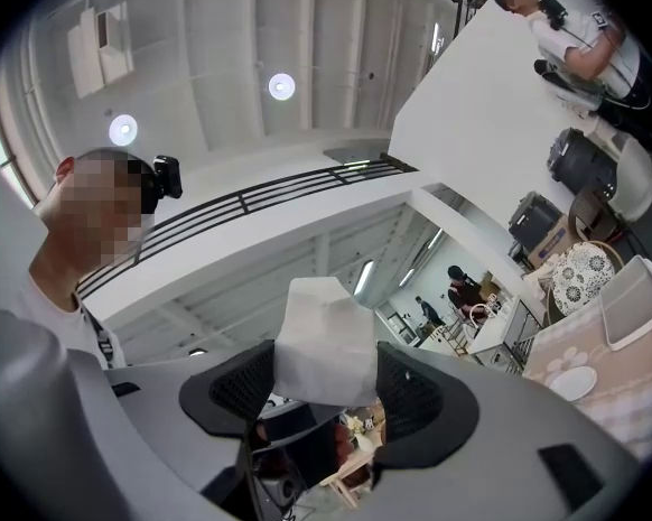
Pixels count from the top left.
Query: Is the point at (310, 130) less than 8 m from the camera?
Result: Yes.
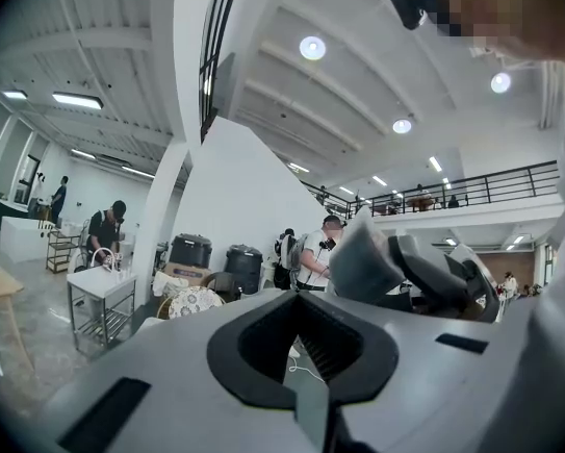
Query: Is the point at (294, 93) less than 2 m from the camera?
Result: No.
